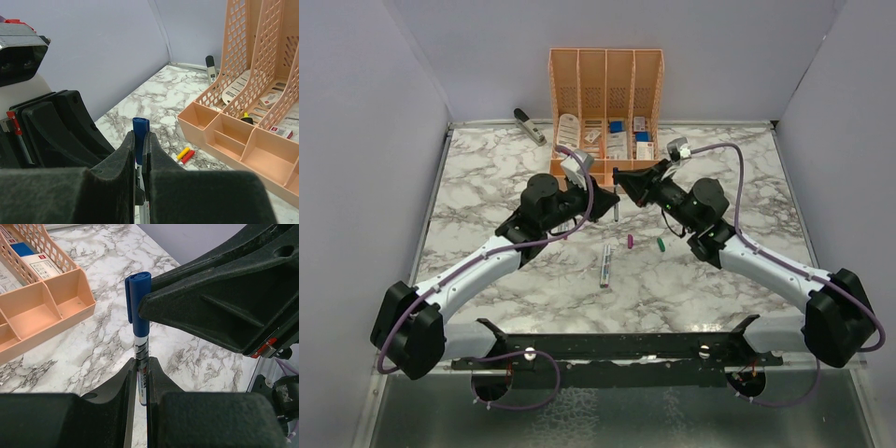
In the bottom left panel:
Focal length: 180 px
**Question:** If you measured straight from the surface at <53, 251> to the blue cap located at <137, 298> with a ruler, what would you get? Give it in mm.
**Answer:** ~455 mm

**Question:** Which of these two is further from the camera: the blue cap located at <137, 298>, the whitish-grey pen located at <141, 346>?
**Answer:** The whitish-grey pen

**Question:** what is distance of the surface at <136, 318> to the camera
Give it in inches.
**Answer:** ~4.4 in

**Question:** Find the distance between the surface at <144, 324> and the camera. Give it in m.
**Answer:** ~0.120 m

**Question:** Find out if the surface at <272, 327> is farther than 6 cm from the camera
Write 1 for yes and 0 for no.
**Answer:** 1

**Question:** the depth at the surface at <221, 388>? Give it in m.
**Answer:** ~0.476 m

